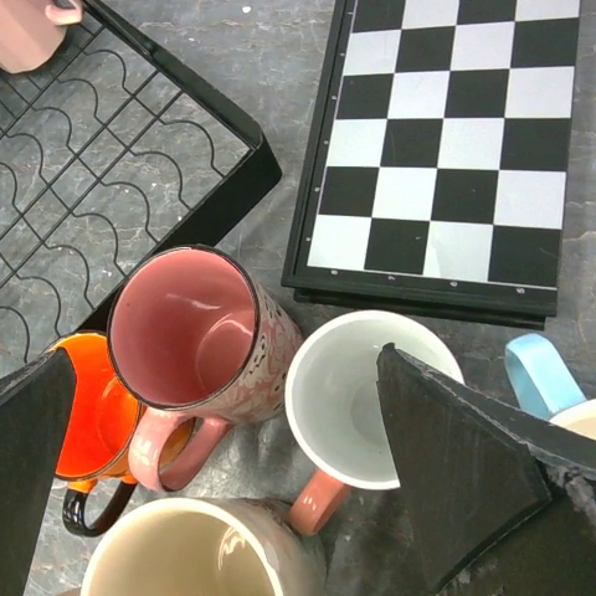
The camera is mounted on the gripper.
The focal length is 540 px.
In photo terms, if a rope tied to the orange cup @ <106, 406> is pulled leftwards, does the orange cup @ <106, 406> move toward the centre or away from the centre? Away from the centre
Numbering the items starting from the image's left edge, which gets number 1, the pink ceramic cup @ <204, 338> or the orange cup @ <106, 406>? The orange cup
